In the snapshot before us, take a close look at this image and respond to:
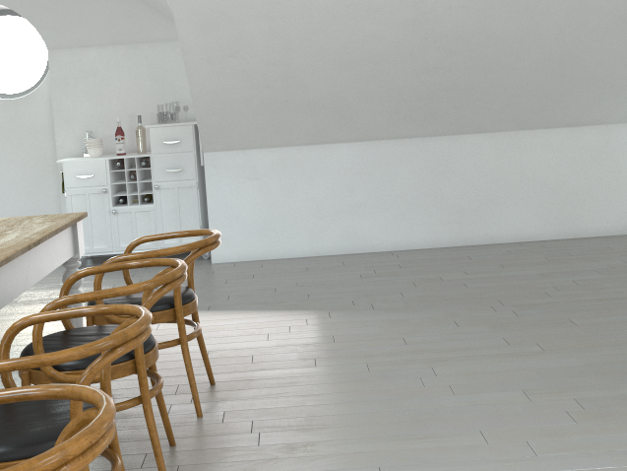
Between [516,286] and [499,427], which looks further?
[516,286]

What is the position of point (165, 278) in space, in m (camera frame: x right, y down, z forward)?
(-0.49, 0.14, 2.91)

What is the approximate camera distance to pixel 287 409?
3.70m

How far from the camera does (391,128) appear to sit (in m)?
6.90

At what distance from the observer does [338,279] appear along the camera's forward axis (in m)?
6.21

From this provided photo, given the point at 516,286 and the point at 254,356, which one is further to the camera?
the point at 516,286

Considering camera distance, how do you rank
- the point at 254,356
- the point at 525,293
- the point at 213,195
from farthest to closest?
the point at 213,195
the point at 525,293
the point at 254,356

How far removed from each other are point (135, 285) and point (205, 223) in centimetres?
489

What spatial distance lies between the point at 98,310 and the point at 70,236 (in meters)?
1.64

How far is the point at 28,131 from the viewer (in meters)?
7.76

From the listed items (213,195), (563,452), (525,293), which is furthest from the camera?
(213,195)

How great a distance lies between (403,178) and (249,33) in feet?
6.47

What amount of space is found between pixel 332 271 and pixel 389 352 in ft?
7.00

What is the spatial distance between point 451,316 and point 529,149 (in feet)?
8.45

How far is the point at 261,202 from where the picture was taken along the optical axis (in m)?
7.08

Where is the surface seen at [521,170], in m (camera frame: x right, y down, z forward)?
(1.69, -0.53, 7.12)

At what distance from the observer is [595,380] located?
382 cm

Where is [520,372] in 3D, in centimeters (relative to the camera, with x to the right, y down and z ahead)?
(92, 61, 398)

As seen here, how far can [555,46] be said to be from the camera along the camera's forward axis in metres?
6.15

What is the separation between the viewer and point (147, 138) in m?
7.68

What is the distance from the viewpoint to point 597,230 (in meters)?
7.21

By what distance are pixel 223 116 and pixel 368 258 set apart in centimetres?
159

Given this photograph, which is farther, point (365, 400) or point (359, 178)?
point (359, 178)
